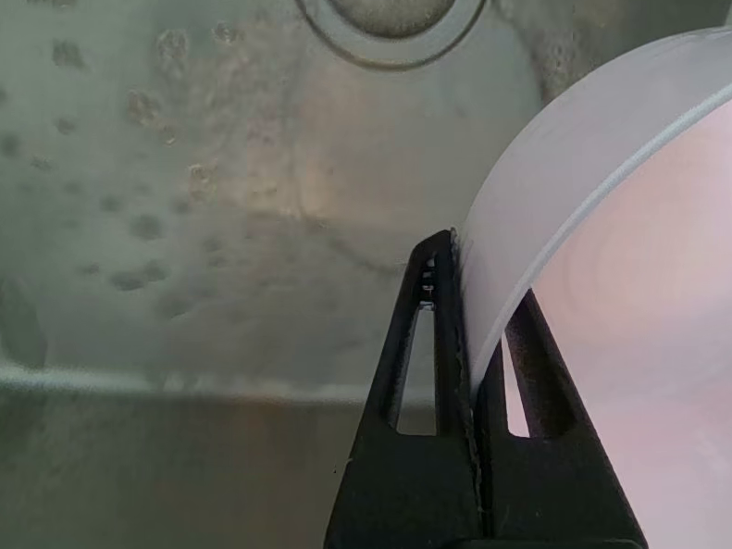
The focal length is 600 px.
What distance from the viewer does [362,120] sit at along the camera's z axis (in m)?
0.333

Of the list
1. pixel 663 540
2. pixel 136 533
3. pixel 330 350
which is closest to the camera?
pixel 663 540

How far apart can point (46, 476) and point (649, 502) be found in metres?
0.266

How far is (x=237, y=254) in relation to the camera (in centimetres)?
33.9

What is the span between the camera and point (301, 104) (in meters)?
0.318

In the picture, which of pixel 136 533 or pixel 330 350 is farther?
pixel 330 350

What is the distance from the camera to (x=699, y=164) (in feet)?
0.467

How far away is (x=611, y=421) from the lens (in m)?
0.172

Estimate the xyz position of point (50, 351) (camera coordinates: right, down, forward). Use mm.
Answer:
(-169, 41, 331)

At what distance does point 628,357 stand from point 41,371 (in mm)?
300

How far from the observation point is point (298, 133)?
1.064 ft

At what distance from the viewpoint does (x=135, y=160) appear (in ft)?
0.999

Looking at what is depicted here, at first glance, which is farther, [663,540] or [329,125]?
[329,125]

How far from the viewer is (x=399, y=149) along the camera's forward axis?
0.347 meters

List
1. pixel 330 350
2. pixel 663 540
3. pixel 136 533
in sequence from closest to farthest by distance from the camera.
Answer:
pixel 663 540, pixel 136 533, pixel 330 350

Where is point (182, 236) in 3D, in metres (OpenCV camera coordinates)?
(-0.096, -0.020, 0.324)

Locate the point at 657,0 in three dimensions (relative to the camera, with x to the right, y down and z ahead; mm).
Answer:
(172, -161, 345)

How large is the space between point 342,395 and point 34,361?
6.91 inches

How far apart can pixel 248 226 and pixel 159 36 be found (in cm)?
10.3

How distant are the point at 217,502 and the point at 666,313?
0.228m

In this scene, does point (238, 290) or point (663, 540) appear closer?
point (663, 540)

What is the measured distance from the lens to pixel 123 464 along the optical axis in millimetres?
306

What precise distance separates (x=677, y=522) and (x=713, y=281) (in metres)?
0.066
